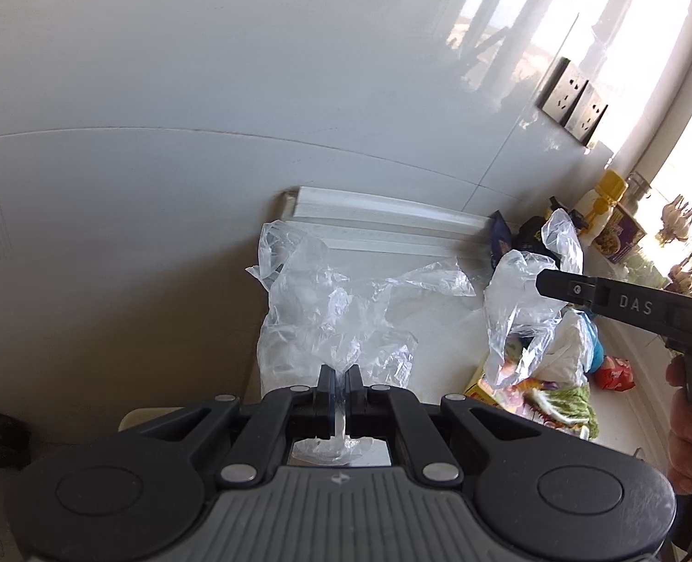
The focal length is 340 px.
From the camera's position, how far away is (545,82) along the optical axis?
1.160 ft

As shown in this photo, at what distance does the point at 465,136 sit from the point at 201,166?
0.328m

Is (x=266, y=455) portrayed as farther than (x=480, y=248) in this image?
No

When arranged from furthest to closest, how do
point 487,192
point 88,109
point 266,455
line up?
1. point 487,192
2. point 88,109
3. point 266,455

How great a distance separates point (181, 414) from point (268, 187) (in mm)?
334

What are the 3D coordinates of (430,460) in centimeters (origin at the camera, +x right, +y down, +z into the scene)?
(1.7, 3.7, 6.1)

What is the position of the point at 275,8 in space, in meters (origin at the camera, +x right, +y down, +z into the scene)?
(-0.062, -0.245, 0.227)

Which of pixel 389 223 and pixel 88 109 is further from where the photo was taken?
pixel 389 223

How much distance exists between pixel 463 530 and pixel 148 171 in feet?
1.250

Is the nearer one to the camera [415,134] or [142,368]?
[415,134]

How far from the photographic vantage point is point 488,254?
573 millimetres

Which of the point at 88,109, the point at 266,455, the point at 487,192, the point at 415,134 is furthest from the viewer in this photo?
the point at 487,192

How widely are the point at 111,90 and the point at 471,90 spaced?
1.292 feet

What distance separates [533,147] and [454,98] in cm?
18.7

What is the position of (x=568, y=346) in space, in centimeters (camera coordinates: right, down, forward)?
(27.0, 7.7, 34.1)

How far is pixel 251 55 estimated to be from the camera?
0.256 metres

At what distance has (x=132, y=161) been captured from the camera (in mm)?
287

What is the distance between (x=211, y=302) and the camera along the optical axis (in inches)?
18.75

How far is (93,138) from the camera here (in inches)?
9.76

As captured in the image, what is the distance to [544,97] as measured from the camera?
1.226 ft

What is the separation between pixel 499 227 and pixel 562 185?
7.25 inches

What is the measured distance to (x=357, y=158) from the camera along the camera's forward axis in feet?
1.261

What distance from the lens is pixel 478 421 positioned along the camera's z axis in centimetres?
7.5
